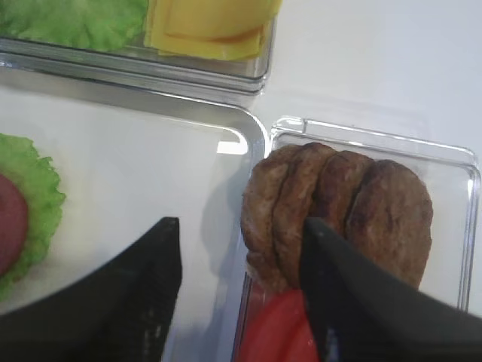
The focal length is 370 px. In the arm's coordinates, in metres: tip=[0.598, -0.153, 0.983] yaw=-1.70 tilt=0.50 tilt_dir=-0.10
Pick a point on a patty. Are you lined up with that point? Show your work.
Patty: pixel (291, 209)
Where the gripper would land: (243, 232)
Error right in the image ≈ 0.027 m
Error up in the image ≈ 0.014 m
Image right, in the arm's axes = (cos(yaw), sin(yaw)) = (cos(-1.70), sin(-1.70)) = (-0.129, -0.992)
Image up, in the arm's axes = (-sin(yaw), cos(yaw)) = (0.992, -0.129)
Move = error right × image right + error up × image up = 0.027 × (-0.129, -0.992) + 0.014 × (0.992, -0.129) = (0.010, -0.029) m
New position = tip + move = (0.598, -0.153) + (0.010, -0.029) = (0.608, -0.182) m
Distance to move = √(0.010² + (-0.029)²) = 0.031 m
Lined up (within 0.02 m)? 0.031 ≥ 0.02, so no
